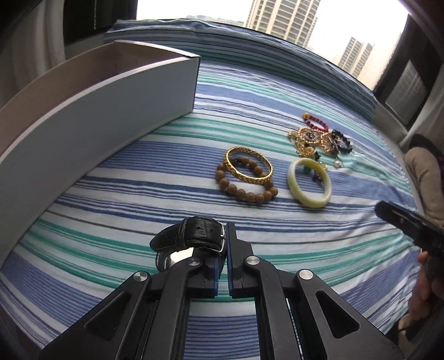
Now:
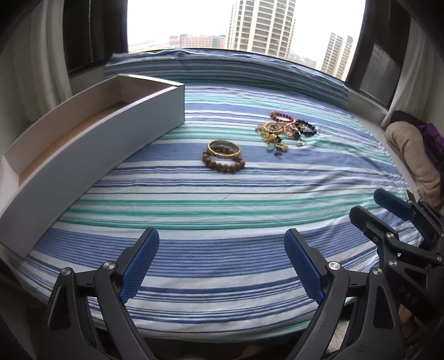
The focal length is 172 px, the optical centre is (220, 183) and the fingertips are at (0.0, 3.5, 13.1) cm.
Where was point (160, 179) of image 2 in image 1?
[147, 208]
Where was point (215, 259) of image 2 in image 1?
[224, 340]
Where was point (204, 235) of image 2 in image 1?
[214, 309]
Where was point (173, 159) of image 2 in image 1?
[171, 171]
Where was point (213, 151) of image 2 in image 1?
[234, 167]
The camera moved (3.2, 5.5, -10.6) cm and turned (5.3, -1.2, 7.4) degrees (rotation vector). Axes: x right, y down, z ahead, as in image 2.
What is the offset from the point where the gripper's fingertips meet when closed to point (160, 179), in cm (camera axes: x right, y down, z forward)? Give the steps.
Same point in image 1: (147, 208)
Lens distortion: small
Corrected for the turn = (147, 208) rotated by (-5.3, 1.2, -7.4) degrees = (155, 233)
Parallax in y = 233 - 179 = 54 px
Pixels from centre = 233 - 183 = 50 px
Depth = (focal length * move down - pixels from centre * move ahead) / parallax = (172 * 5.5 - 50 * (-10.6)) / 54 = (946 - (-530)) / 54 = 1476 / 54 = 27.3 cm
Right of the camera ≈ -10.1 cm
Down from the camera ≈ -0.5 cm
From the fingertips = (right, down, depth) - fingertips = (-10.1, -0.5, 27.3) - (0.0, 3.5, 13.1) = (-10.1, -4.0, 14.2) cm
Is that point where the fingertips would close? no
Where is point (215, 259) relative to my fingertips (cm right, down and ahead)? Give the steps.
Same point in image 1: (224, 340)
Lens distortion: too large to triangulate
Depth by eye ≈ 19.7 cm
Right of the camera ≈ -0.7 cm
Down from the camera ≈ 9.4 cm
From the fingertips = (right, down, depth) - fingertips = (-0.7, 9.4, 19.7) - (0.0, 3.5, 13.1) = (-0.7, 5.9, 6.6) cm
Is that point where the fingertips would close? no
